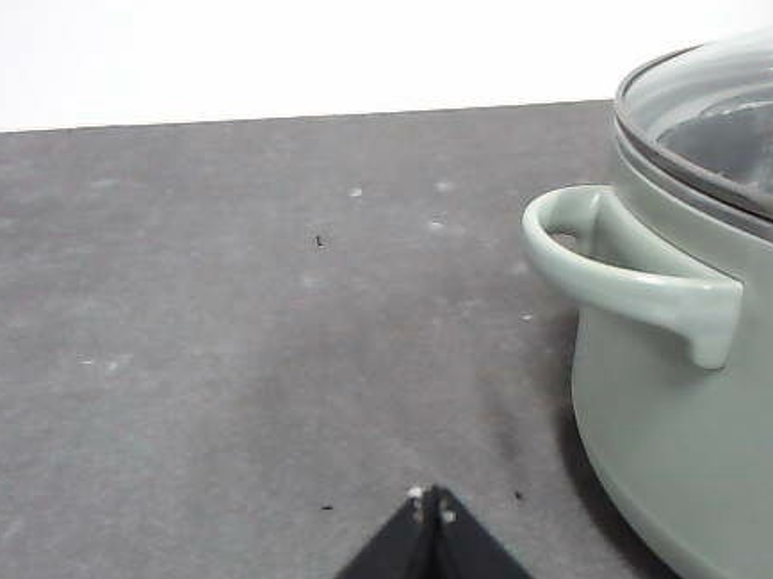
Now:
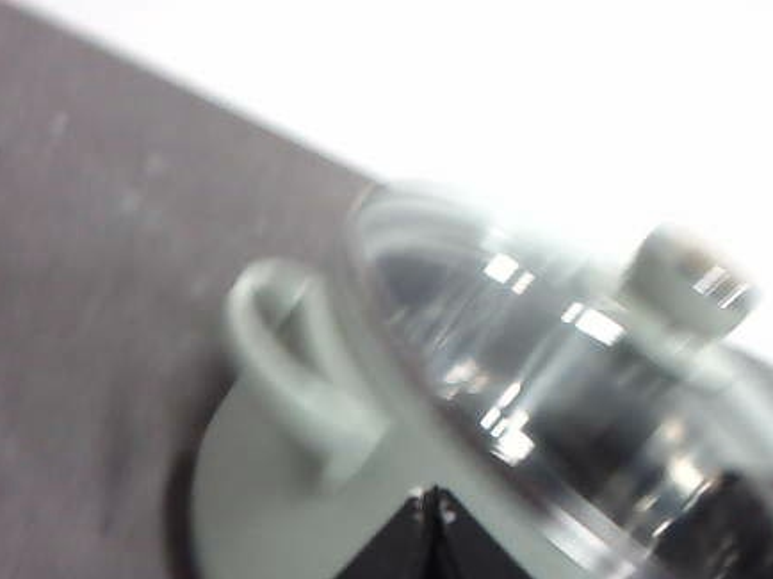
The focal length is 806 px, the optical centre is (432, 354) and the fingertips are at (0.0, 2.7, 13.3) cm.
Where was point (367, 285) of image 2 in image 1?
[662, 159]
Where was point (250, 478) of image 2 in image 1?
[625, 398]
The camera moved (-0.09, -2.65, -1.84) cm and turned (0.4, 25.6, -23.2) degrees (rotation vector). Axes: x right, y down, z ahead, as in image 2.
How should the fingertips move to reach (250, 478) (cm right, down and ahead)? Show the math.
Match in image 1: (625, 398)
Lens distortion: small
With the camera's turn undone = (625, 398) rotated by (-0.4, -25.6, 23.2) degrees = (234, 403)
Shift in y = 403 - 478 = -75 px
Pixels from centre = 403 - 354 = 49 px
Depth = (focal length × move down - pixels from centre × move ahead) / shift = (806 × (-2.65) - 49 × (-1.84)) / (-75) = (-2135.9 - (-90.16)) / (-75) = -2045.74 / (-75) = 27.3 cm
Right of the camera = (x - centre x) × depth / focal length = (250 - 432) × 27.3 / 806 = -6.2 cm
Down from the camera = (y - centre y) × depth / focal length = (478 - 354) × 27.3 / 806 = 4.2 cm
From the fingertips = (right, down, depth) - fingertips = (-6.2, 4.2, 27.3) - (0.0, 2.7, 13.3) = (-6.2, 1.5, 14.0) cm
Between the fingers? no
